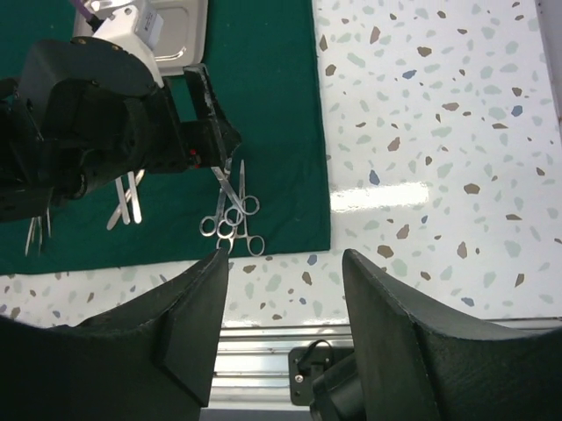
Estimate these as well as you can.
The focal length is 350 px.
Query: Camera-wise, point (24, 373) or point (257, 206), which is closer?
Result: point (24, 373)
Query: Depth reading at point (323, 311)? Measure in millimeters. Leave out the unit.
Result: 457
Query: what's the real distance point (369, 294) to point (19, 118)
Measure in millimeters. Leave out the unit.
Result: 262
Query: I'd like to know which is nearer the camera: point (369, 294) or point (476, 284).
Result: point (369, 294)
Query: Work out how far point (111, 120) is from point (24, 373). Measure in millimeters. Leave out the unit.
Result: 239
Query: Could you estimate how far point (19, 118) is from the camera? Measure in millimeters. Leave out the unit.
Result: 234
